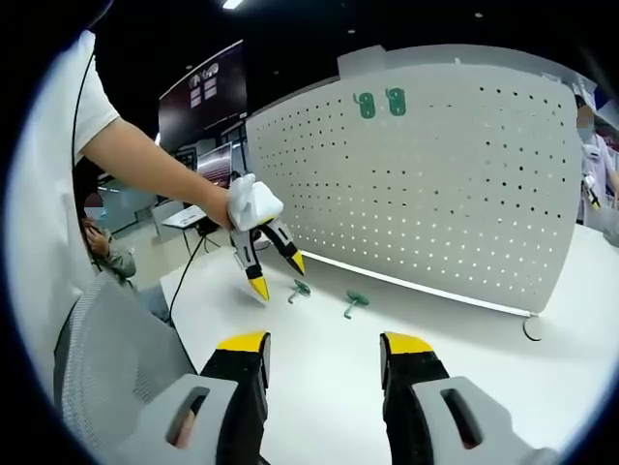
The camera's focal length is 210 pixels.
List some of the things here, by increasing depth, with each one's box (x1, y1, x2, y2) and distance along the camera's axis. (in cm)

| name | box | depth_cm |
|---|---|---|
| green plastic hook | [385, 88, 406, 116] | 23.5 |
| green plastic hook | [353, 92, 376, 119] | 26.7 |
| green plastic hook | [344, 291, 369, 320] | 33.5 |
| green plastic hook | [288, 279, 310, 304] | 38.2 |
| large display screen | [159, 42, 247, 152] | 55.6 |

